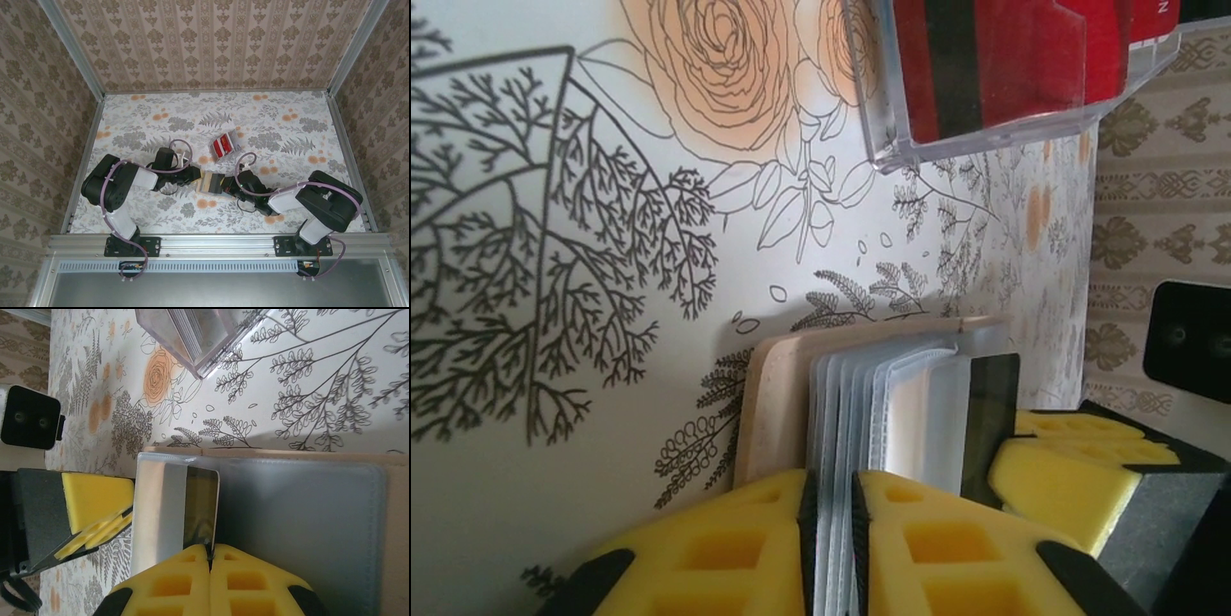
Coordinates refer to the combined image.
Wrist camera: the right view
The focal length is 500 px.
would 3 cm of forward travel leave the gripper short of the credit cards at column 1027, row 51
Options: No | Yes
Yes
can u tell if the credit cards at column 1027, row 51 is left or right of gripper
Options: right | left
right
